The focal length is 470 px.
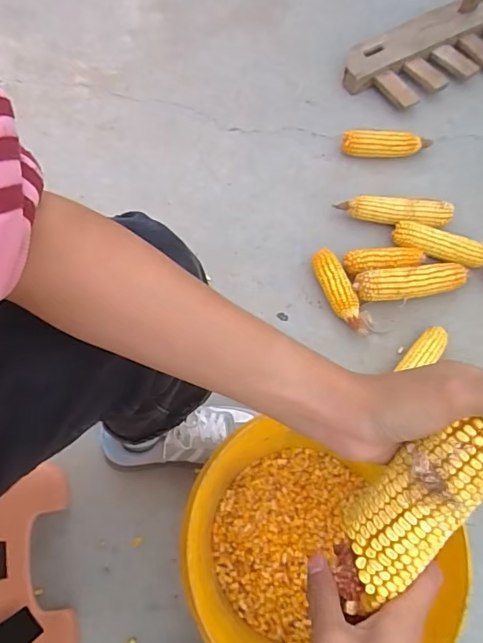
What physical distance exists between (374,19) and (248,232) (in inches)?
22.74

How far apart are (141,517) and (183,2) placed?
1219mm

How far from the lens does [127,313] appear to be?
251 mm

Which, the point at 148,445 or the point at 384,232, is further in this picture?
the point at 384,232

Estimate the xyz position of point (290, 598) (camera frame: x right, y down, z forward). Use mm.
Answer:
(61, 345, 583)

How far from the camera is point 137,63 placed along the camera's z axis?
1103mm

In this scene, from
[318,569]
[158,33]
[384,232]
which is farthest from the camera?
[158,33]

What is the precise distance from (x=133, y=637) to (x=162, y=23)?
1273mm

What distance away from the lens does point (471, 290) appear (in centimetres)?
81.7

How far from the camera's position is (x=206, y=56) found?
1.109m

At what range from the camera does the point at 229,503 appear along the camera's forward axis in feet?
2.098

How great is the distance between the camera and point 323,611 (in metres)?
0.258

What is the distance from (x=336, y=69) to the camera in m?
1.002

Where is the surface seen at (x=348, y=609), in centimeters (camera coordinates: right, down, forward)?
(6.2, 16.7, 27.1)

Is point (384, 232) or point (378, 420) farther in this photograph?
point (384, 232)

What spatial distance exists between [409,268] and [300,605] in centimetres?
53.0

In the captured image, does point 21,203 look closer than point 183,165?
Yes

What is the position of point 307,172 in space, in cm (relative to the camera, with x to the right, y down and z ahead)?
(13.2, -29.7, 93.0)

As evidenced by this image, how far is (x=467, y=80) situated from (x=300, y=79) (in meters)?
0.340

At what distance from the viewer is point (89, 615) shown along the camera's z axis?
63.7cm

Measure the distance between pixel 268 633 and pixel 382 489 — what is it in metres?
0.423

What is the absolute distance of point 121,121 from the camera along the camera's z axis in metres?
1.009

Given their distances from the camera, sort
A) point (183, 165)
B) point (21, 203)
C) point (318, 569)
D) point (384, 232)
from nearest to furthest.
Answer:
point (21, 203)
point (318, 569)
point (384, 232)
point (183, 165)
